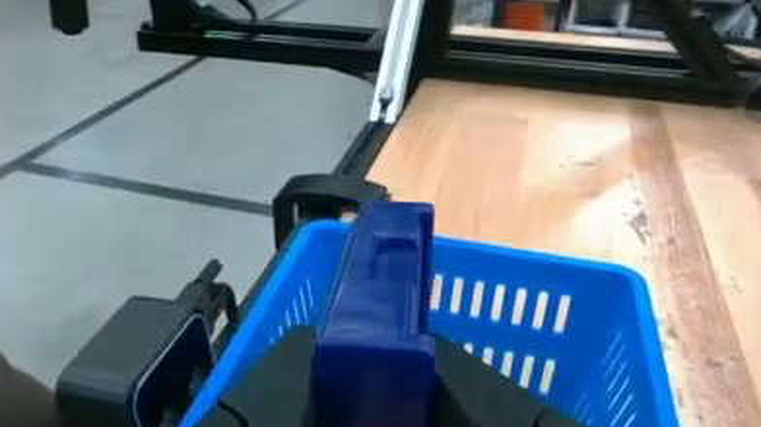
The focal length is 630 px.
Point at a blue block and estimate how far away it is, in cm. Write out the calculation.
Pixel: (375, 375)
Edges: (313, 373), (433, 373)
Size in the image = 433 − 313 = 120 px
True size ≈ 1.6 cm
Distance from the camera = focal length × true size / size in the image = 630 × 1.6 / 120 = 8.4 cm
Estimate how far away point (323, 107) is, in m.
2.597
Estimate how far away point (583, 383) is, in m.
0.201
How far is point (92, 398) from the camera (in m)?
0.167
